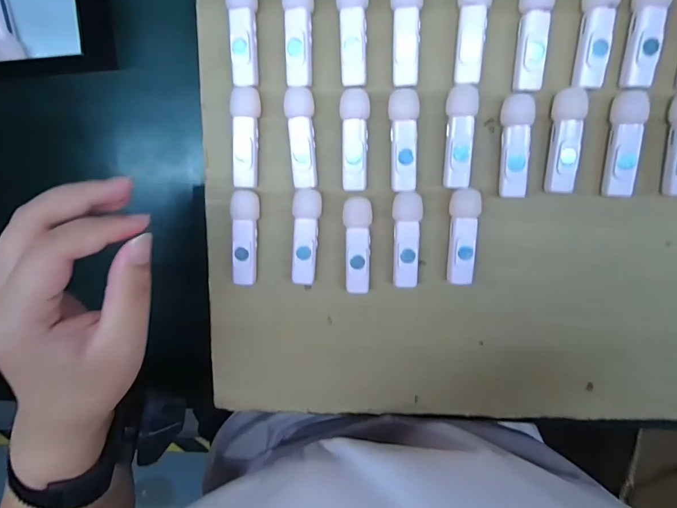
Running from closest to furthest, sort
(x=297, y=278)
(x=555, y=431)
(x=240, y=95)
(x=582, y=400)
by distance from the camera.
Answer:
(x=240, y=95), (x=297, y=278), (x=582, y=400), (x=555, y=431)

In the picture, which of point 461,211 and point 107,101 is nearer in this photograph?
point 461,211

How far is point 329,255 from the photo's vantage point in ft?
0.976

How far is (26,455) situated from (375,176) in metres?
0.266

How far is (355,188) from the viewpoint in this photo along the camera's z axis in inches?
10.92

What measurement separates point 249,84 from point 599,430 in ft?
1.622

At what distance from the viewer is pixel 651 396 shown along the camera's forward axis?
0.321 metres

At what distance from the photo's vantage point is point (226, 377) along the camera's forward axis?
307 millimetres

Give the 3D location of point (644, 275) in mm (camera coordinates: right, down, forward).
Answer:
(210, 14, 307)

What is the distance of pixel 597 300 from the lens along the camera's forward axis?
0.312 meters

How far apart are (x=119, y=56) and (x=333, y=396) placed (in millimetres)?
306

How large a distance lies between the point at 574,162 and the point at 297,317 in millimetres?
210

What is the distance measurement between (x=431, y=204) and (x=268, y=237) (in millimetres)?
116

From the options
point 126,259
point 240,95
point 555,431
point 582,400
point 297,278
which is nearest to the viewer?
point 126,259

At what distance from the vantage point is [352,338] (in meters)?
0.309

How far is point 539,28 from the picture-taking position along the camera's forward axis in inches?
10.20

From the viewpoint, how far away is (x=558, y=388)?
0.322 metres

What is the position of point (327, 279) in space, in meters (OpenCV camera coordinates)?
(-0.009, 0.018, 0.301)

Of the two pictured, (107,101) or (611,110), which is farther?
(107,101)

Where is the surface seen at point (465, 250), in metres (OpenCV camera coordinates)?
(0.082, -0.003, 0.283)

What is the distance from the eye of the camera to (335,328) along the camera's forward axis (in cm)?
30.8

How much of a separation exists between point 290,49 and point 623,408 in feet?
1.110

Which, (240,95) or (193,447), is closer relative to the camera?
(240,95)
